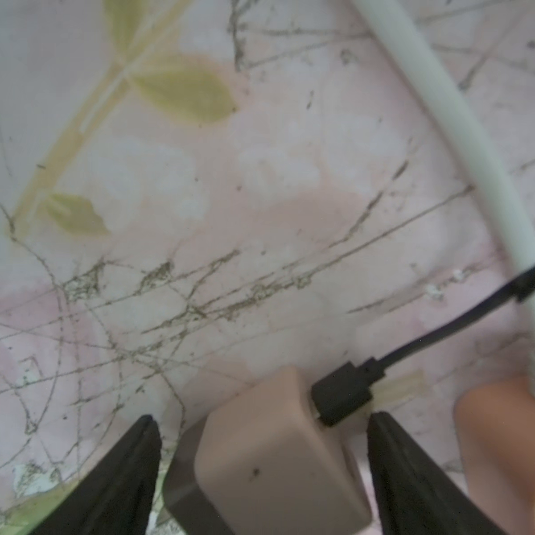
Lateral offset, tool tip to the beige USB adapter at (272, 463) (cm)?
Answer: 0.2 centimetres right.
